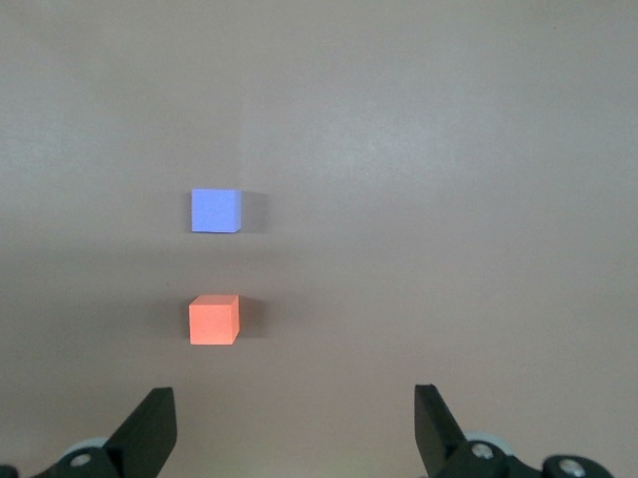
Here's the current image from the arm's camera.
<question>The purple block located at <215, 210> is how far from the camera? I need it in cm.</question>
<answer>That's 57.9 centimetres.</answer>
<question>the depth at the orange block located at <213, 318>? I need it in cm.</question>
<answer>Approximately 59.2 centimetres.</answer>
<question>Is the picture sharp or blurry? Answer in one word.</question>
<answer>Sharp</answer>
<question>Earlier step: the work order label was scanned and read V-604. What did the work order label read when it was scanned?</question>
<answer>The work order label read V-604.</answer>
<question>What's the camera's distance to the spot at <363, 305>? I need it in cm.</question>
<answer>Its depth is about 66.1 centimetres.</answer>
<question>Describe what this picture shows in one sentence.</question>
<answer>A blue block and an orange block sit on a plain grey surface, with two dark gripper fingers visible at the bottom edge.</answer>
